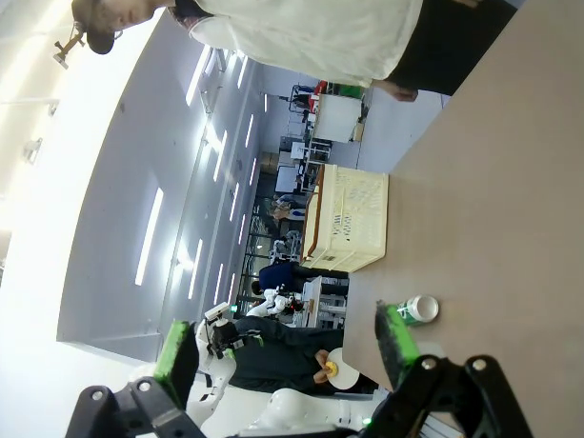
dist the point at <276, 198> to the point at <68, 366>, in meters?
3.74

Distance from camera to the point at <276, 198>: does it exceed 2 metres?
Yep

What's the depth of the point at <555, 388> in this frame, in meters?
0.25

